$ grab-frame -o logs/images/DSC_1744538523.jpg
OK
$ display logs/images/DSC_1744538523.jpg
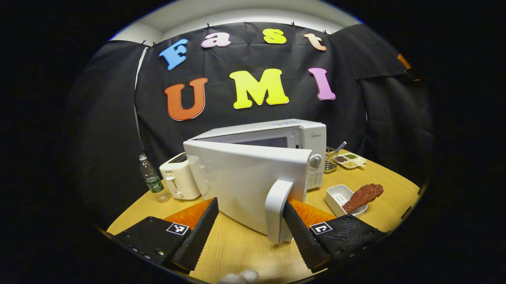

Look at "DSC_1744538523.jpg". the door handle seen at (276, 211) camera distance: 12.0 cm
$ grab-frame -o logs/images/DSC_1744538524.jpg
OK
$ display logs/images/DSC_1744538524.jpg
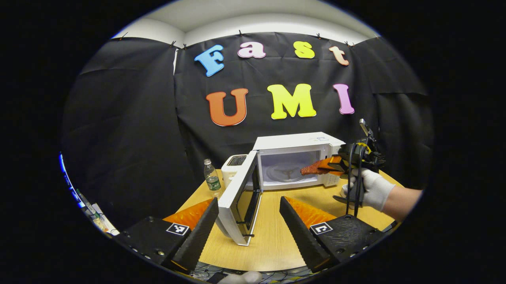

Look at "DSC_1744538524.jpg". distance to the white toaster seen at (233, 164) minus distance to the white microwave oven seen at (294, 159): -11.5 cm
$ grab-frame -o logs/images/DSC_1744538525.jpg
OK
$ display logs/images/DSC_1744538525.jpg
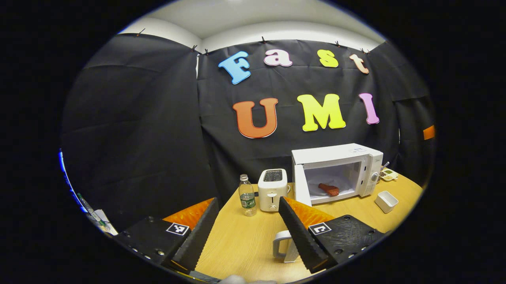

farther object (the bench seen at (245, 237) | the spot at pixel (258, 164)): the spot at pixel (258, 164)
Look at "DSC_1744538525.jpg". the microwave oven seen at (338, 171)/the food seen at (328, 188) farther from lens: the microwave oven
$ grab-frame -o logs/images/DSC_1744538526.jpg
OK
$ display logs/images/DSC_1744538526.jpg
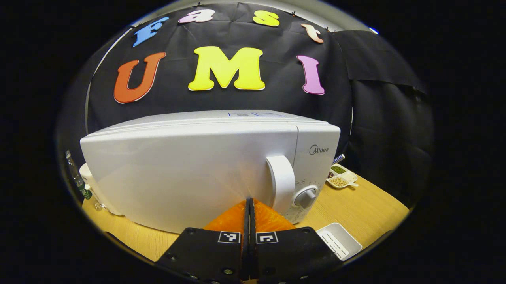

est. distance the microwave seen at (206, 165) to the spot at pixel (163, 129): 5.4 cm
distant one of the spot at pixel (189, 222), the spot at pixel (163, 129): the spot at pixel (189, 222)
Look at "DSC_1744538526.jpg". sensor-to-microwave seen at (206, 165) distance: 10.5 cm
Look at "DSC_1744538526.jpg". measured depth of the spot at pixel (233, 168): 11.2 cm
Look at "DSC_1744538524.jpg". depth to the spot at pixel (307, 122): 84.7 cm
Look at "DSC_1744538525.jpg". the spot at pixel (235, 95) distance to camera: 82.1 cm
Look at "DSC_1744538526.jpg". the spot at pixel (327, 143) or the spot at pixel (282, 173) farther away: the spot at pixel (327, 143)
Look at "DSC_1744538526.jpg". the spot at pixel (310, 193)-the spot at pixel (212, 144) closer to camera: the spot at pixel (212, 144)
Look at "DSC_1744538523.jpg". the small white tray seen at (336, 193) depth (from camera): 30.0 cm
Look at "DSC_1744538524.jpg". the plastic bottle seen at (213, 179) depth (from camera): 50.0 cm
